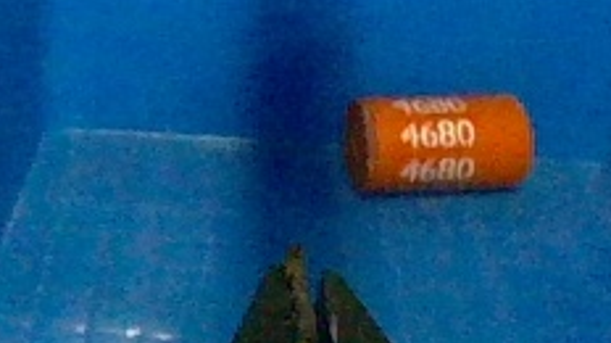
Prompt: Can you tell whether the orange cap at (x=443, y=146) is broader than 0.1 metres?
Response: No.

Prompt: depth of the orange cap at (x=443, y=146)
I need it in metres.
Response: 0.483 metres.

